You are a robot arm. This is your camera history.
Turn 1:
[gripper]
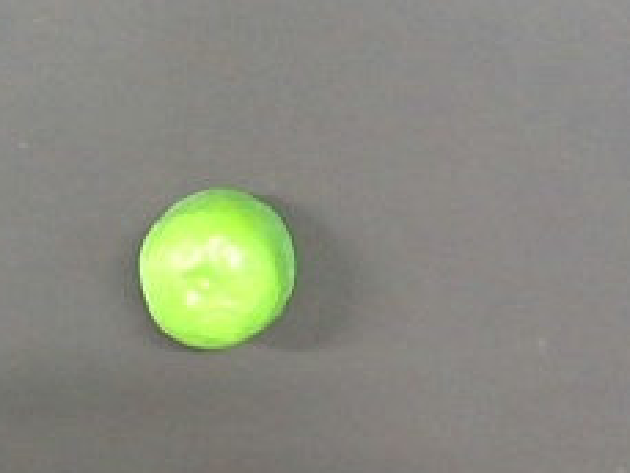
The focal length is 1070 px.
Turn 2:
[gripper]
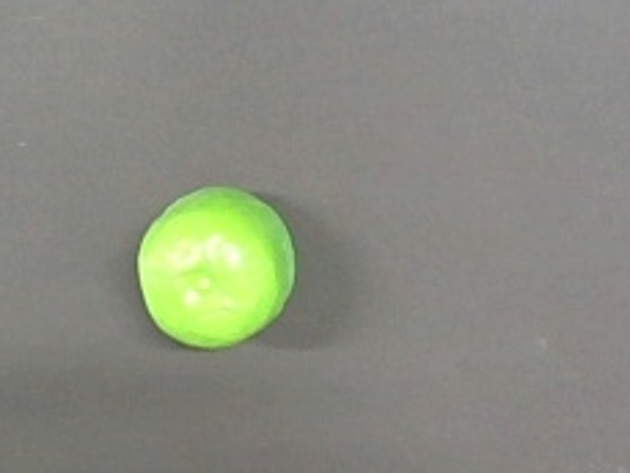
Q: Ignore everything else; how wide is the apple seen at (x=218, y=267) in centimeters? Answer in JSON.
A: {"estimate_cm": 7.9}
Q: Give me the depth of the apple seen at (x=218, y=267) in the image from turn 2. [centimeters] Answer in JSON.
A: {"estimate_cm": 49.2}
